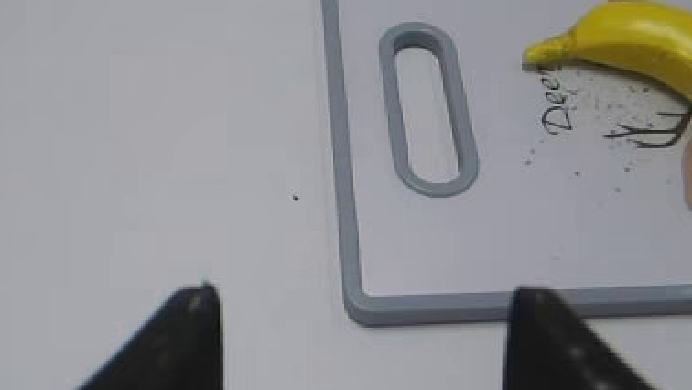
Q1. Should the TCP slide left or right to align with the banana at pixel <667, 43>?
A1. right

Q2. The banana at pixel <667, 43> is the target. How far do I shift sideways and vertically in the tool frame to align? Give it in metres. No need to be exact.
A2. 0.15 right, then 0.05 down

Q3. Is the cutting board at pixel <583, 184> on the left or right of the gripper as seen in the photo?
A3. right

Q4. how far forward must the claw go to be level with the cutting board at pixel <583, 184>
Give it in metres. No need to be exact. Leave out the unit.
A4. 0.29

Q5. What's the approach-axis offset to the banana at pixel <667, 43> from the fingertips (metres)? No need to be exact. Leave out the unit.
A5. 0.33

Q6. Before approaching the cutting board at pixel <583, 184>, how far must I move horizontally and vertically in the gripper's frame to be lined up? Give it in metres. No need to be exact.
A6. 0.11 right, then 0.11 down

